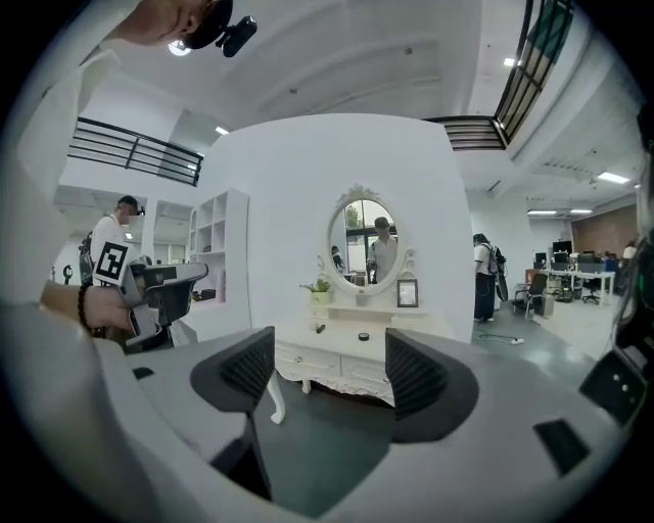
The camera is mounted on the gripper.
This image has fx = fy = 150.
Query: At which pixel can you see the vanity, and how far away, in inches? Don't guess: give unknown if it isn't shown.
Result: column 348, row 358, 24 in
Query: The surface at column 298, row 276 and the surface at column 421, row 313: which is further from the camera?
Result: surface at column 298, row 276
